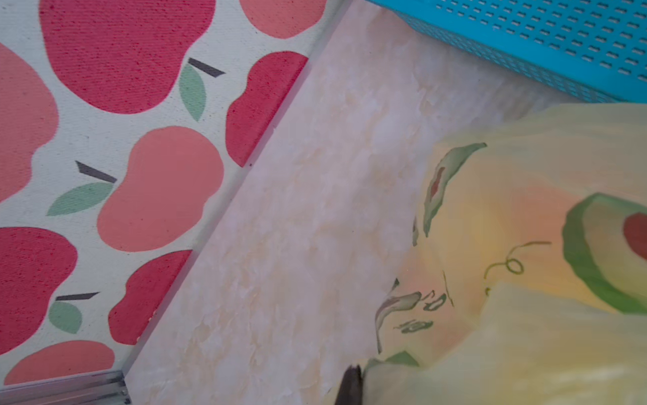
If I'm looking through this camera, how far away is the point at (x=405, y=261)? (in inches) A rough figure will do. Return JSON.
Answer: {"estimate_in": 12}
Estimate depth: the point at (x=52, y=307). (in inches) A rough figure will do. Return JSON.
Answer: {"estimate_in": 19}
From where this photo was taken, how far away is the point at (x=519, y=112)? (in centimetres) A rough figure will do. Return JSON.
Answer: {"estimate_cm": 29}
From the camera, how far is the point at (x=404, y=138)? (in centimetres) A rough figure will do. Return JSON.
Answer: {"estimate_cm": 36}
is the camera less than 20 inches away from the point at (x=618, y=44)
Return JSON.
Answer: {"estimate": true}
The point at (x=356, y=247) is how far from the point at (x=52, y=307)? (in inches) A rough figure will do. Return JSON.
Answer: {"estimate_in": 16}
